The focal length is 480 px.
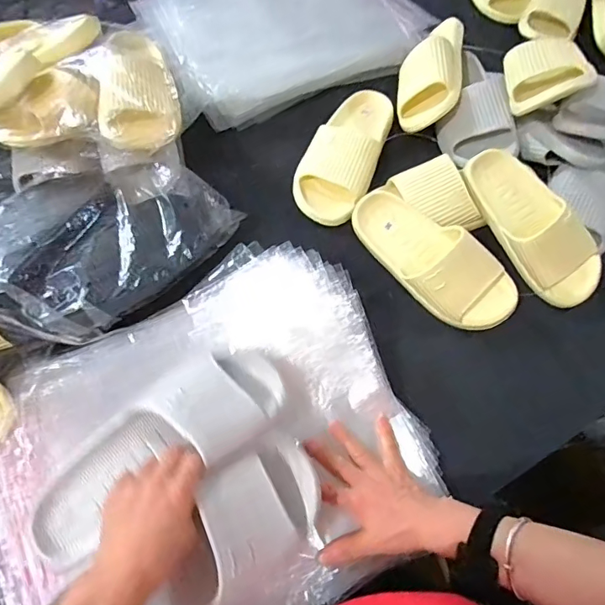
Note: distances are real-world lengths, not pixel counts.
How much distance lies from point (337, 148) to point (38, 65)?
1.339ft

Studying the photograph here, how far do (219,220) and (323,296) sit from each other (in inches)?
7.65

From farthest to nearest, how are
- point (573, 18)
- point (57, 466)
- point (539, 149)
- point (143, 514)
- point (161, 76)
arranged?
point (573, 18), point (539, 149), point (161, 76), point (57, 466), point (143, 514)

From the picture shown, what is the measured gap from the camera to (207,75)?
2.456ft

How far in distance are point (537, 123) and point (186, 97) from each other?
20.65 inches

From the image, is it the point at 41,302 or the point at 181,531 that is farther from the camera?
the point at 41,302

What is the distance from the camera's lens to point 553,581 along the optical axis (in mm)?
358

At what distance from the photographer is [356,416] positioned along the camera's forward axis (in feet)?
1.78

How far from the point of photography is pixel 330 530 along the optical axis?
0.50 m

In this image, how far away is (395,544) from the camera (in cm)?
46.1

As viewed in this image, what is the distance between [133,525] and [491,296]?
19.22 inches

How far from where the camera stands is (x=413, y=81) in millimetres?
764

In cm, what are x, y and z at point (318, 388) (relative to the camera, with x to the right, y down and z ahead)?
(1.8, 9.9, 54.6)

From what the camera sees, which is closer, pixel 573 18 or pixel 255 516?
pixel 255 516

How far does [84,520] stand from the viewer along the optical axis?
43.6cm

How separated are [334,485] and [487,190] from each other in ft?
1.49

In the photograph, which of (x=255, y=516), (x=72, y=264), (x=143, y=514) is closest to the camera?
(x=143, y=514)

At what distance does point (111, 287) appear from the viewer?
524 millimetres

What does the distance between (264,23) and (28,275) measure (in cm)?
62.8

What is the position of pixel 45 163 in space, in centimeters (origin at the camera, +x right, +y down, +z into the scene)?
(-34.8, -18.9, 64.5)

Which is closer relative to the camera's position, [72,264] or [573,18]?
[72,264]

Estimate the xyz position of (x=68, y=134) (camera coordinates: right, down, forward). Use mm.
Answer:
(-287, -205, 582)

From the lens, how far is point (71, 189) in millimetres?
603
